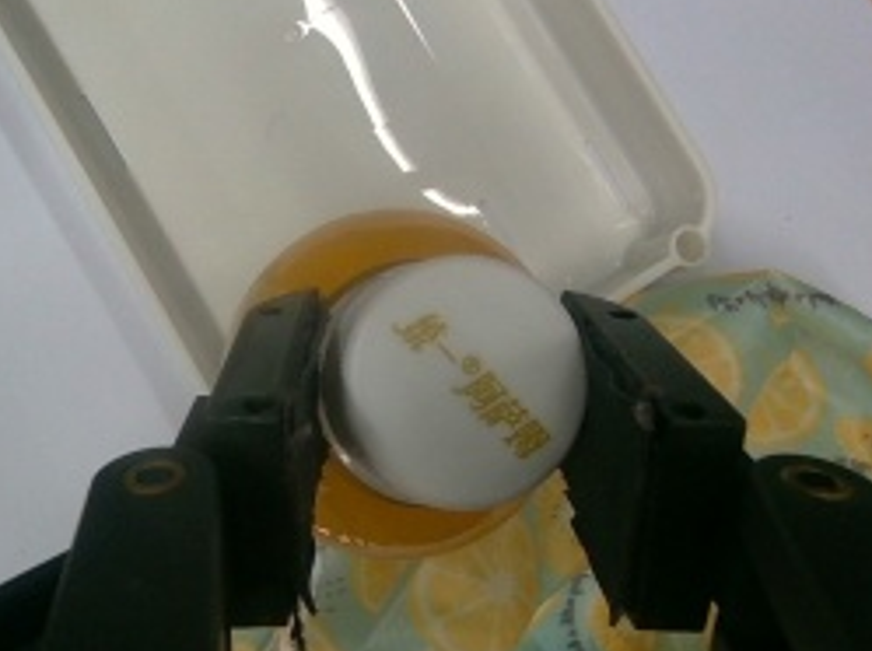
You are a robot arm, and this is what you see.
- camera-to-white printed cap distance: 9 centimetres
- the white printed cap physical width: 3 centimetres
